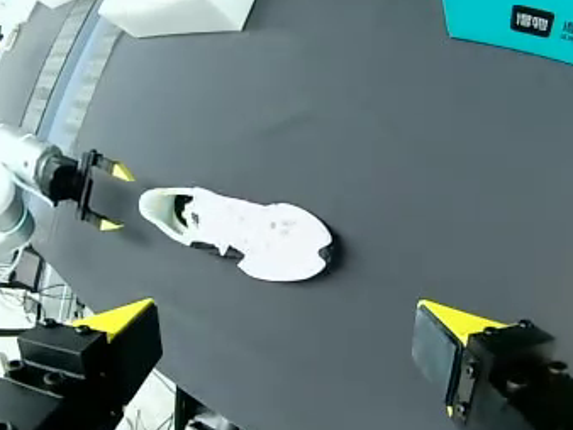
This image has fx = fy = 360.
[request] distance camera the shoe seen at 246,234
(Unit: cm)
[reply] 46.3 centimeters
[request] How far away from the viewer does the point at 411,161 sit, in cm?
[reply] 45.6 centimeters
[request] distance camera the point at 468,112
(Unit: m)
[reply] 0.425 meters
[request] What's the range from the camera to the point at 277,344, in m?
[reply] 0.508 meters
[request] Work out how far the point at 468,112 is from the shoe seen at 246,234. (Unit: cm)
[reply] 34.3 centimeters
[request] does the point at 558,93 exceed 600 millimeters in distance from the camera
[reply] no
